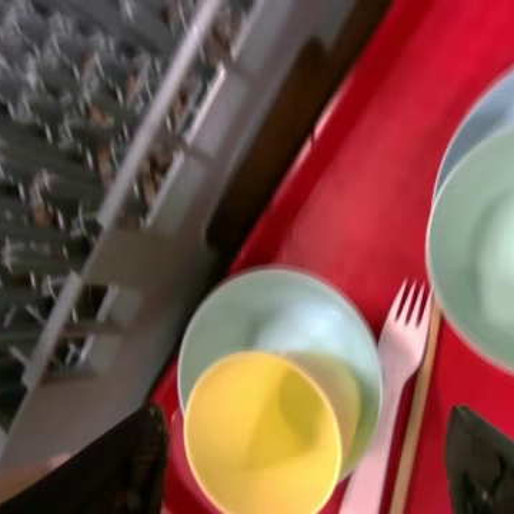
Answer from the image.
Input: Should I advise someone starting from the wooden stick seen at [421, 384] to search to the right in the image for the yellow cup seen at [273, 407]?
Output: No
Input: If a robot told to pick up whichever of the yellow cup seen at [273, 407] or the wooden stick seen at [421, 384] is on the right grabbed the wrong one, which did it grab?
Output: The yellow cup
